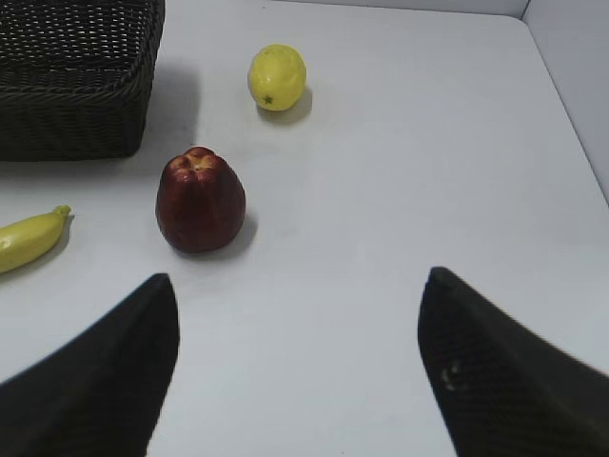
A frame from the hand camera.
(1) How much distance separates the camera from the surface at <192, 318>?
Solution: 356 millimeters
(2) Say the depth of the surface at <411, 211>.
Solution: 425 millimeters
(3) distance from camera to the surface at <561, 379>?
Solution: 74 millimeters
